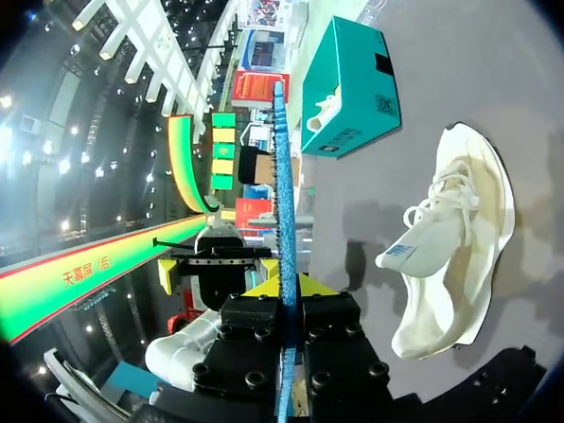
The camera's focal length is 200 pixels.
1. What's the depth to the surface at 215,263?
232 millimetres
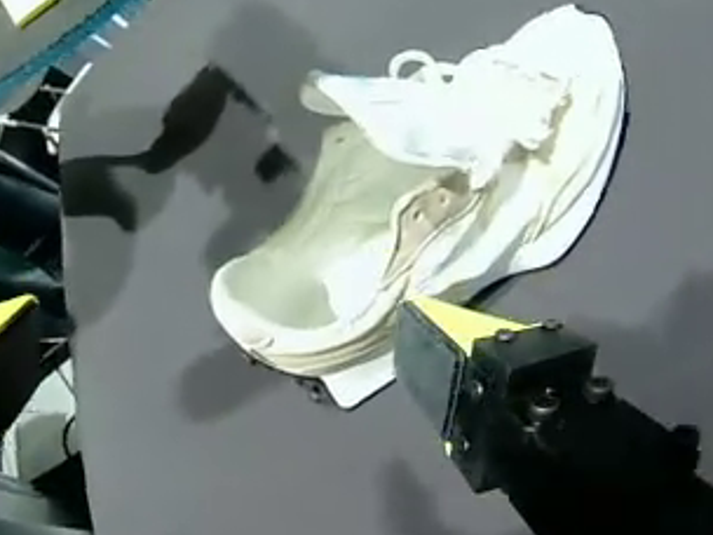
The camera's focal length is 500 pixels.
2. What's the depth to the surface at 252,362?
372 millimetres
